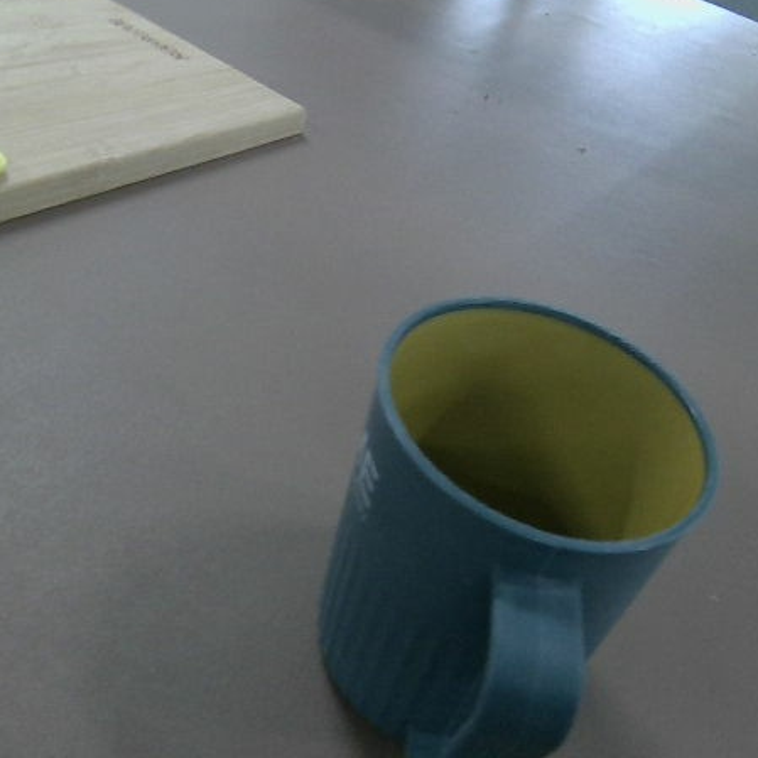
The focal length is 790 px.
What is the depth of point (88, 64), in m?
0.463
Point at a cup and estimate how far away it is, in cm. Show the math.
Pixel: (536, 463)
Edges: (366, 717), (605, 329)
Apparent size = √((605 - 366)² + (717 - 329)²) = 456 px
True size ≈ 11.9 cm
Depth = focal length · true size / apparent size = 790 · 11.9 / 456 = 20.6 cm
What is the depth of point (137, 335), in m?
0.313
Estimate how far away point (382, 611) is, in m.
0.185
